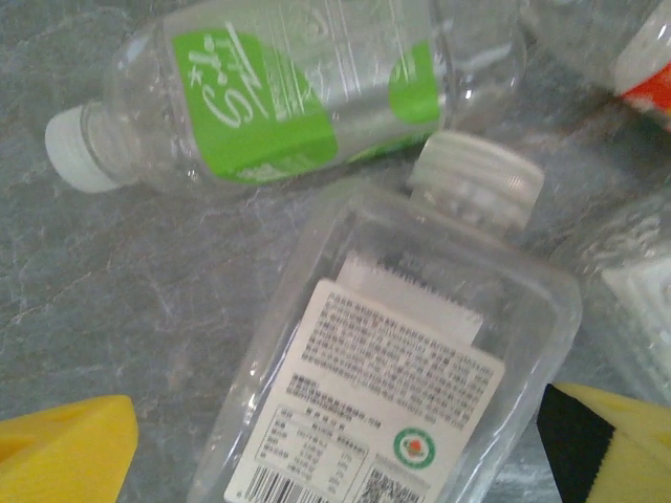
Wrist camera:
**Question:** I'd like the distance from the camera to the spot at pixel (634, 99).
**Answer:** about 12.2 centimeters

**Question:** Depth to the spot at pixel (562, 85), please.
**Answer:** about 15.3 centimeters

**Question:** What's the depth of the spot at pixel (251, 270) in this frame?
**Answer:** about 18.4 centimeters

**Question:** For my depth test, please say which of the spot at pixel (356, 443) and the spot at pixel (58, 417) is the farther object.
**Answer:** the spot at pixel (356, 443)

**Question:** Judging from the image, how far is the spot at pixel (58, 417) from the spot at pixel (562, 85)?
**Answer:** about 18.4 centimeters

